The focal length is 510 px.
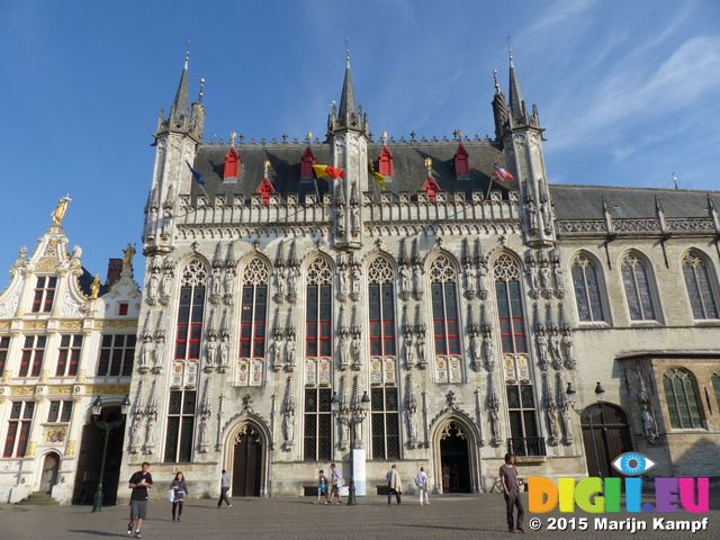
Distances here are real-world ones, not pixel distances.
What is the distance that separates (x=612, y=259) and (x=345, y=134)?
18.3 m

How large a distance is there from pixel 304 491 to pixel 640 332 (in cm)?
2051

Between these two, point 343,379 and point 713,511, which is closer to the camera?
point 713,511

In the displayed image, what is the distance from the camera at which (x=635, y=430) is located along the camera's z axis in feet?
88.5

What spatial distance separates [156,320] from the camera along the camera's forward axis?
2858cm

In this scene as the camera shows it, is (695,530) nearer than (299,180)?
Yes

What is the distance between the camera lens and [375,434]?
26.9 metres

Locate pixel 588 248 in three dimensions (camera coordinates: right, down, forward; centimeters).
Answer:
(1393, -134, 3108)

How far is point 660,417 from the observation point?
26422mm

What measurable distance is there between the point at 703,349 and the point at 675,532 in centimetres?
2000

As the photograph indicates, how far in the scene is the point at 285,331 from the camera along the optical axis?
28.4 metres

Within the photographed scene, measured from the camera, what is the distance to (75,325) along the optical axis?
30406 millimetres

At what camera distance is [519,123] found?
33.9 metres

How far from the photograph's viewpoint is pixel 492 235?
30656mm

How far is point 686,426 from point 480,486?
1127cm

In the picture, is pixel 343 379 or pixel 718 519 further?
pixel 343 379

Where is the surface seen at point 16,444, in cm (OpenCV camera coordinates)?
(-1894, 964, 2814)

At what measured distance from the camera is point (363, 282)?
29781mm

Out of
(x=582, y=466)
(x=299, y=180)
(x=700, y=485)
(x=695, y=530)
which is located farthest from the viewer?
(x=299, y=180)

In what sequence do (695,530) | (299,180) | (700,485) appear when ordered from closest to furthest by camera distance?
1. (695,530)
2. (700,485)
3. (299,180)

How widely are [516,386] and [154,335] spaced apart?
20.0 meters

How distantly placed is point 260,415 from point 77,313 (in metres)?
13.4

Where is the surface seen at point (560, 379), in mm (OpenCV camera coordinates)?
(10728, 5860, 27281)
